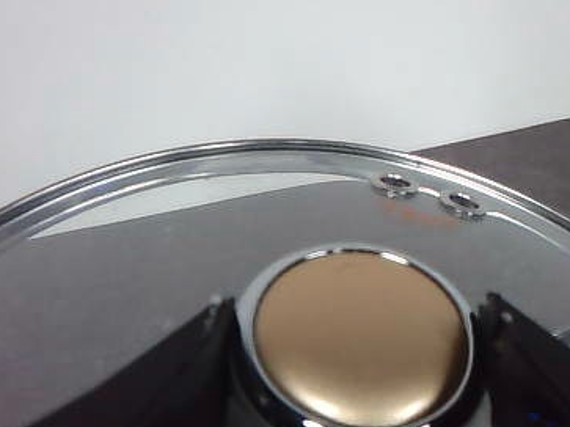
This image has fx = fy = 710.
Checking the point at (432, 18) against the point at (354, 413), the farther from the camera turns out to be the point at (432, 18).
Between the point at (247, 74) and the point at (129, 357), the one lying at greater depth is the point at (247, 74).
The z-distance from the camera to the point at (482, 149) is 34 in.
The range from the camera to the point at (258, 102) is 32 in.
A string stretched from the point at (335, 303) to the point at (432, 18) would measure 27 in.
